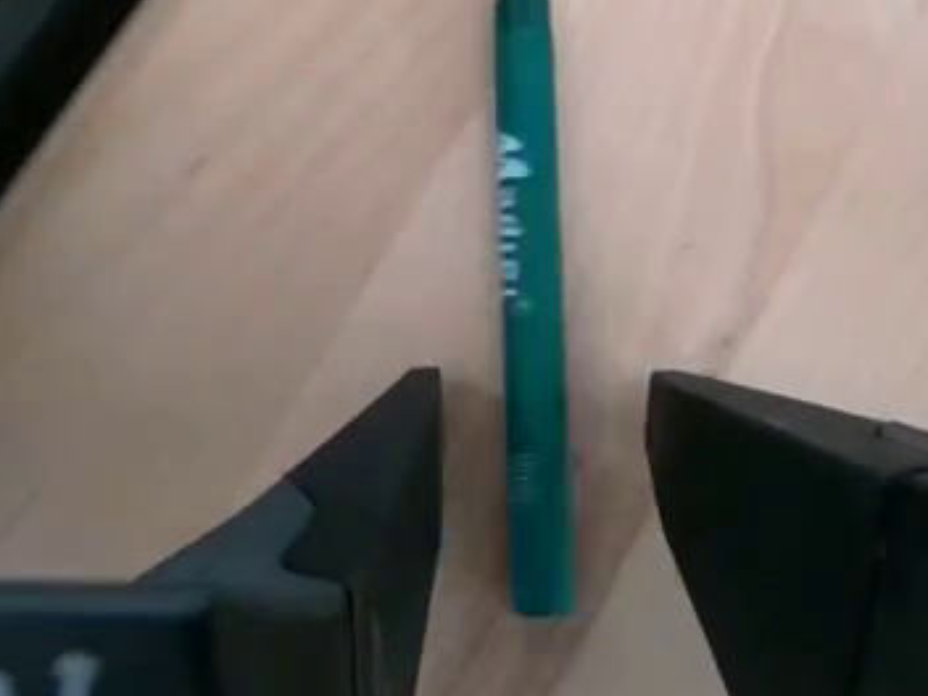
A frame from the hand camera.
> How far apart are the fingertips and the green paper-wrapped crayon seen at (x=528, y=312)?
0.016 m
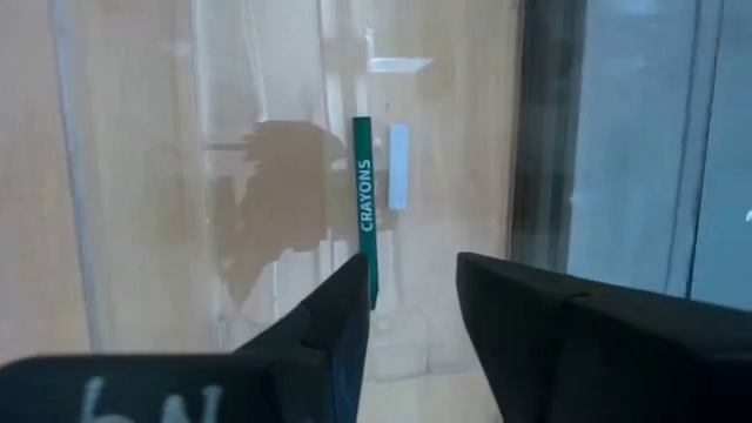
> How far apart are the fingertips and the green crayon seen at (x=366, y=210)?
0.079 m
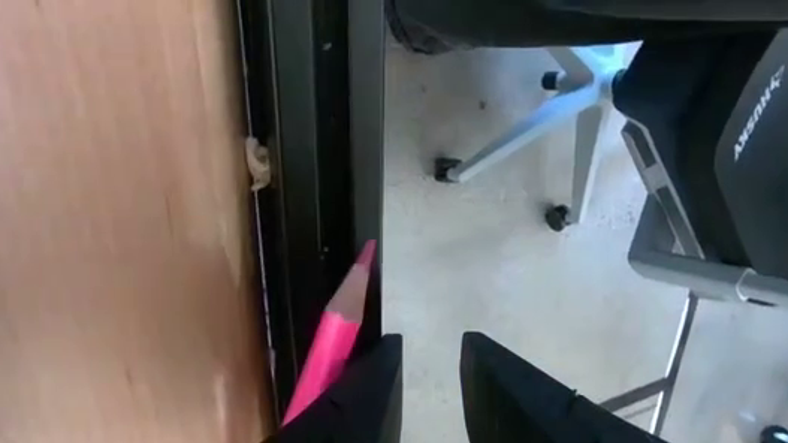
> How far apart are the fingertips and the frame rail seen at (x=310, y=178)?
0.048 m
